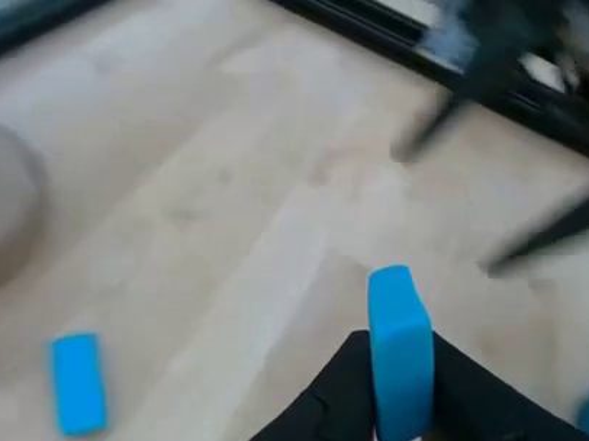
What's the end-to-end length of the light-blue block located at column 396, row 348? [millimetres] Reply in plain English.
35 millimetres end to end.

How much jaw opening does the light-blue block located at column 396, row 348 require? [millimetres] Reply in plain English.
About 11 millimetres.

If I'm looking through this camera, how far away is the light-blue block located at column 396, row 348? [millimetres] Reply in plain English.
It's 80 millimetres away.

